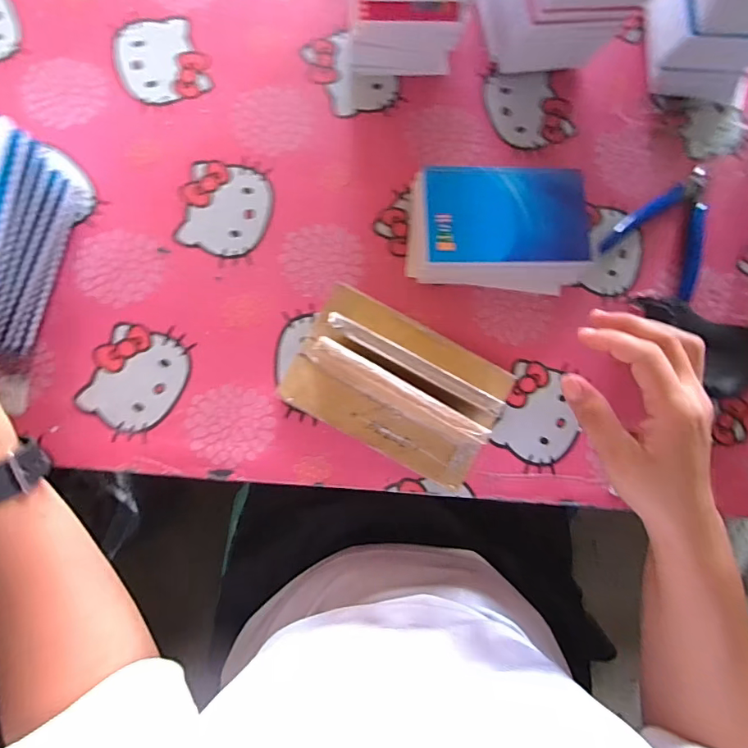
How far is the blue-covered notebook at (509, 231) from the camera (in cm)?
38.2
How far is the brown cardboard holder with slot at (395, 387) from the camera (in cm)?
33.9
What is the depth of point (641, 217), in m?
0.40
